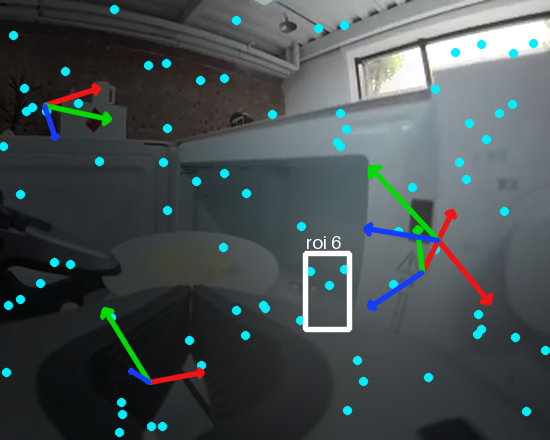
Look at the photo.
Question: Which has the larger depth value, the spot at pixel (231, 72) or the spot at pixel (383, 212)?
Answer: The spot at pixel (231, 72)

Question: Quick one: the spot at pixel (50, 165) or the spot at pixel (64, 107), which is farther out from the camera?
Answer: The spot at pixel (64, 107)

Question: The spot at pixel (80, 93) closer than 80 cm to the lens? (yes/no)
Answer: No

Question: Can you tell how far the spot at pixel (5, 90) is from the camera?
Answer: About 99.6 cm

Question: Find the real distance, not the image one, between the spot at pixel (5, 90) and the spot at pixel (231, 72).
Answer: About 262.1 cm

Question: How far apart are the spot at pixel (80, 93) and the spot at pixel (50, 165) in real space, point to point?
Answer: About 226.9 cm

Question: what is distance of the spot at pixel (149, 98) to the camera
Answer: About 203.7 cm

